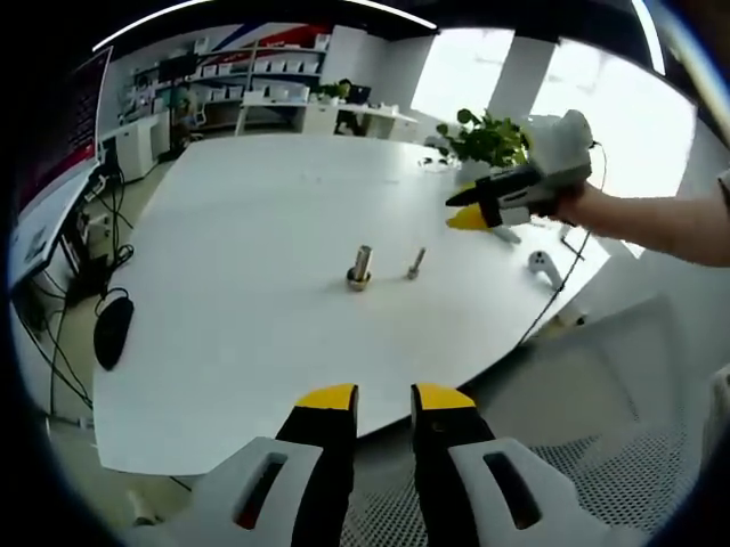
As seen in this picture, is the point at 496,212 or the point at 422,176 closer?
the point at 496,212

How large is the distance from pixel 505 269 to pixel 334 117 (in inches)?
111.80

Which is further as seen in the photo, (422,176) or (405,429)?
(422,176)

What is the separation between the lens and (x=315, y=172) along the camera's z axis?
0.641 m

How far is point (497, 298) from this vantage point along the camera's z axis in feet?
1.421

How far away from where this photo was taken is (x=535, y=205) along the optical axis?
208 millimetres

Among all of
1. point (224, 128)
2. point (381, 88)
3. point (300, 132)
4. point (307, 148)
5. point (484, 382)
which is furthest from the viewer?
point (381, 88)

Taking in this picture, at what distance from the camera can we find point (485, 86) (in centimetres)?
234.0

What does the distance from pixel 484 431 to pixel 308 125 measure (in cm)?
309.4

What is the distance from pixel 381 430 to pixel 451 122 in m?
3.939

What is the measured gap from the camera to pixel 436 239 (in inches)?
20.60

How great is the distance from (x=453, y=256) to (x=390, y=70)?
513.8cm

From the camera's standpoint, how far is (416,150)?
46.60 inches

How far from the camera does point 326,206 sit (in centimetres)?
50.9

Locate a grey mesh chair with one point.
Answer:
[639, 456]

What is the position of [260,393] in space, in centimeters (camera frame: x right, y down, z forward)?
(-12.9, 12.4, 21.6)

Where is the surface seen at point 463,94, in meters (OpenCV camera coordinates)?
(1.225, -2.734, 2.663)

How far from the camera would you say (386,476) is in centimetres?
18.2

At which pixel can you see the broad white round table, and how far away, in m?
(217,285), 0.294 m
